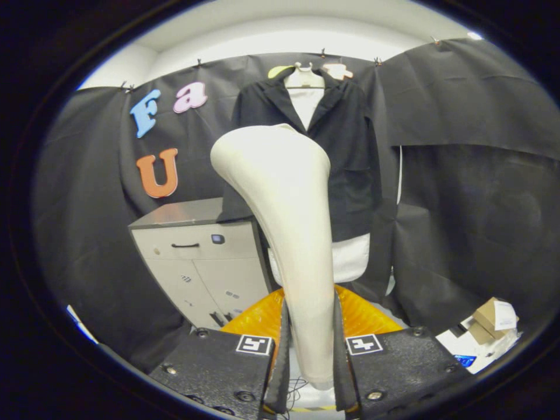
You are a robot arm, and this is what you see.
1. I'm wondering how far the spot at (412,138) is from the grey cabinet at (198,251). Answer in inches. Return JSON.
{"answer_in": 44.5}
2. How far away from the viewer does the spot at (336,149) sit? Answer in inches. Return JSON.
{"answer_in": 20.2}
3. Note to self: check how much farther the spot at (412,138) is from the camera than the black jacket at (352,152). Answer in inches. Return JSON.
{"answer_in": 8.3}
4. Please report the distance between the lens and the white dress form at (352,259). Answer in inches. Return JSON.
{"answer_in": 23.1}
